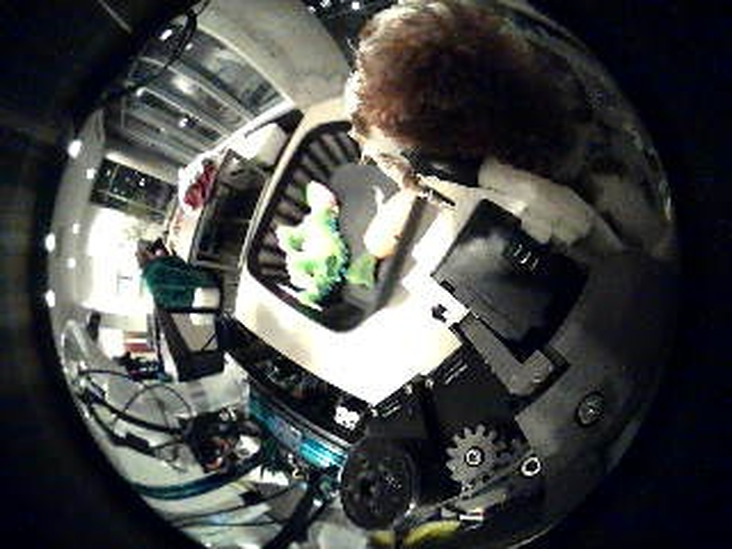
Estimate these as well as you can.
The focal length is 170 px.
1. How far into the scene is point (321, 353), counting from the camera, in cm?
37.7cm
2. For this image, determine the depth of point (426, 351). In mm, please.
296mm
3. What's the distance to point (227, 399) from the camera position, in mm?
329mm
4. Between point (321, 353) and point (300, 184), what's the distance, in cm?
40.4cm
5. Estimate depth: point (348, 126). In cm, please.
29.3cm
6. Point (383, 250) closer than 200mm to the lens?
No
